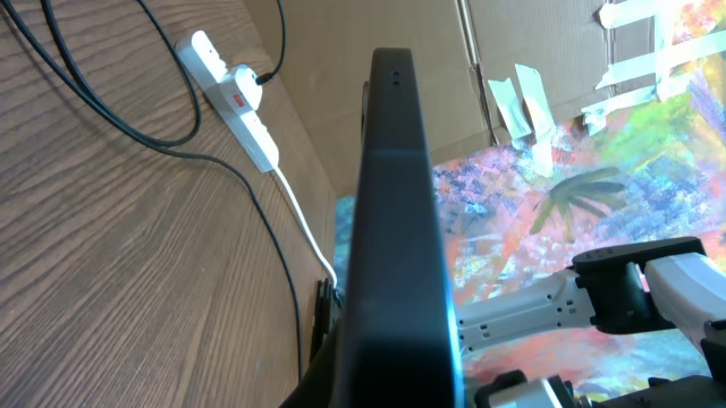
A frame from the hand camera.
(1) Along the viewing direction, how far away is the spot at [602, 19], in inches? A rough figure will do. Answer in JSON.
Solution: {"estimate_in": 33}
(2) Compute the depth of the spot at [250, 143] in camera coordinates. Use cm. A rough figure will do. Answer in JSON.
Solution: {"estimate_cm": 53}
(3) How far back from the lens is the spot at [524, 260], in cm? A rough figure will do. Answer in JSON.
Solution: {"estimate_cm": 119}
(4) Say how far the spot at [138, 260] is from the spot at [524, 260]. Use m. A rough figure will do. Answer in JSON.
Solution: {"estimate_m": 1.15}
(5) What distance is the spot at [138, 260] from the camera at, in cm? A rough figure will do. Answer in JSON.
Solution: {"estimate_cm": 28}
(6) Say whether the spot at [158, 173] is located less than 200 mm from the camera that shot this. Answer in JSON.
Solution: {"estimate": false}
